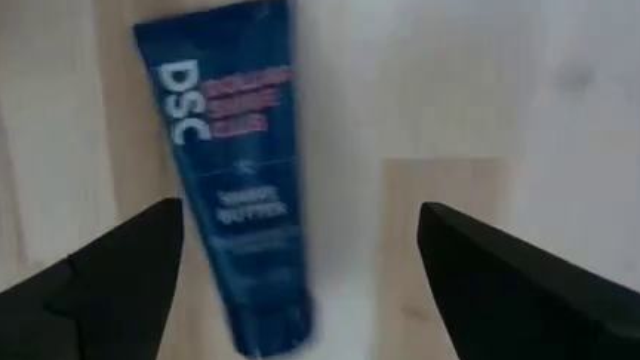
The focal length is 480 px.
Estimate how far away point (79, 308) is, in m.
0.060
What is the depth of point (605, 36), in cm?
13.9
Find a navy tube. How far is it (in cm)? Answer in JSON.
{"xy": [228, 178], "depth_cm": 13.4}
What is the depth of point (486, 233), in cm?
8.7
